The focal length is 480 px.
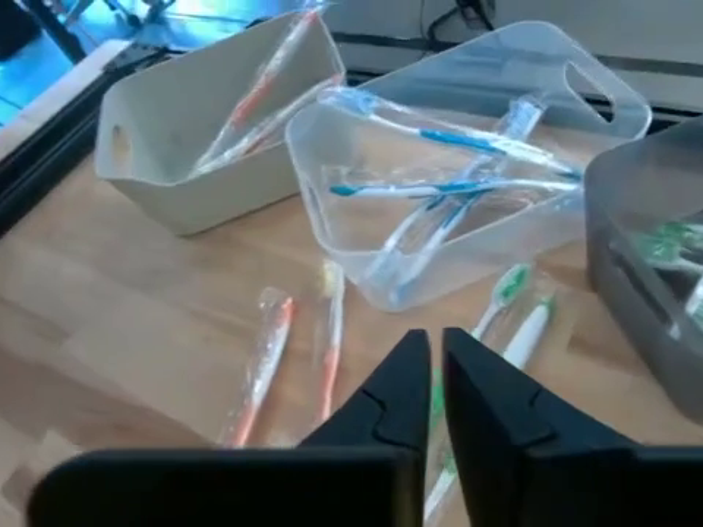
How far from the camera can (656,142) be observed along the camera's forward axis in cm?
23.8

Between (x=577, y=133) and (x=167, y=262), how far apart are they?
330mm

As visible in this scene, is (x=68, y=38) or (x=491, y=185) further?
(x=68, y=38)

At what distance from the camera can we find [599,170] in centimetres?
23.5

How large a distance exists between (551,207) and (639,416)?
0.122 m

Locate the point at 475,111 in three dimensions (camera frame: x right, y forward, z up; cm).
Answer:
(9.7, 36.0, 11.8)

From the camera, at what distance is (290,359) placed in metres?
0.313

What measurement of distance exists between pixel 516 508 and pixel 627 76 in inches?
73.91

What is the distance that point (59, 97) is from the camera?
1.995ft

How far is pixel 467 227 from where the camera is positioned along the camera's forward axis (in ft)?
1.073

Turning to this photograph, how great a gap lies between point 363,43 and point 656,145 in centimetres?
211.5

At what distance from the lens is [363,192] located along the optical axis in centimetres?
33.9

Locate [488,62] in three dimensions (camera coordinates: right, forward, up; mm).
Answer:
(99, 331, 145)

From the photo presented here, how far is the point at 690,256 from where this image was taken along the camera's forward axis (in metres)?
0.250

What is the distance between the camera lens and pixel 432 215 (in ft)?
1.074

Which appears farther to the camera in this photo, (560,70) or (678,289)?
(560,70)

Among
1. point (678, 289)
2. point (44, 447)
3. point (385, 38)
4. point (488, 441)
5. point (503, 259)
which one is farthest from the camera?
point (385, 38)

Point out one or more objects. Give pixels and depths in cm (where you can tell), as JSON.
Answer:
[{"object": "clear bin", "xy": [460, 161]}, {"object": "white bin", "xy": [196, 125], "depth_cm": 46.1}]
